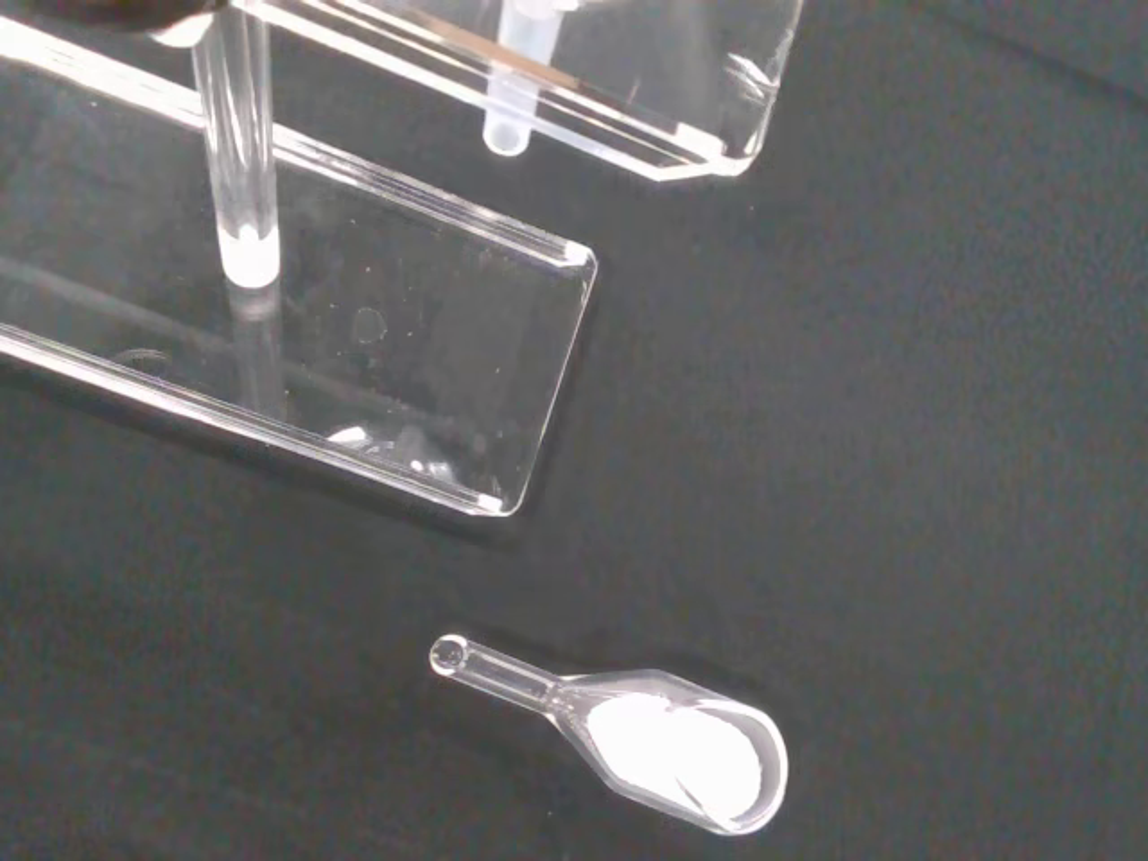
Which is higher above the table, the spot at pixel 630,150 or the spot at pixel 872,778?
the spot at pixel 630,150
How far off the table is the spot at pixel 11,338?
0.0 in
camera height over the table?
12.6 in
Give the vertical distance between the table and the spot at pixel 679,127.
7.2 in
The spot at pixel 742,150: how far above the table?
7.3 in
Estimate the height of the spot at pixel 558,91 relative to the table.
7.2 in
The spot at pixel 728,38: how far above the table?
7.3 in
